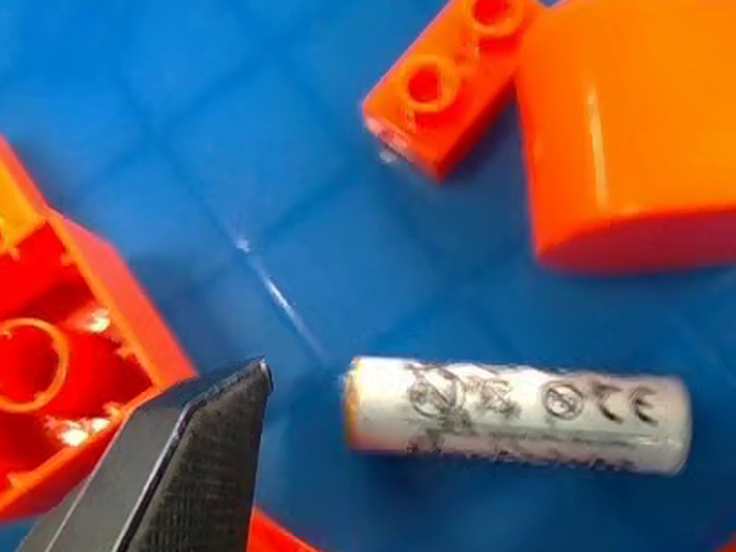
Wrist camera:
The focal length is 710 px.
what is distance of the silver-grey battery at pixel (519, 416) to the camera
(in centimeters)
about 9.7 cm
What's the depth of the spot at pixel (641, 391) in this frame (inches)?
about 3.8 in
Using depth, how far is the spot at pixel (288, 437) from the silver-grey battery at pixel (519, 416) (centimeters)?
about 3.6 cm
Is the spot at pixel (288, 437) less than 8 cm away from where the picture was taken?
no
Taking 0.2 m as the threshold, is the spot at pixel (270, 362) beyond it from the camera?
no
